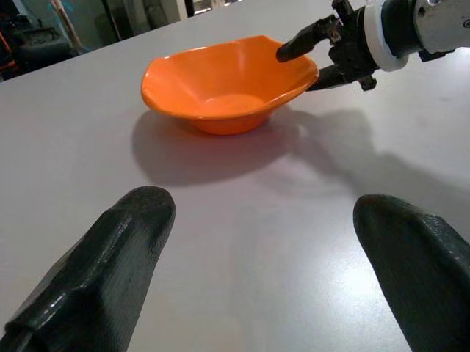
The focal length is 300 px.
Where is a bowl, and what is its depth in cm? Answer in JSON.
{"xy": [224, 87], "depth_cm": 38.9}
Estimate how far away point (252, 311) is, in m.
0.175
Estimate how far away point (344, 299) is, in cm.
17.5
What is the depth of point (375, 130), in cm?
29.6
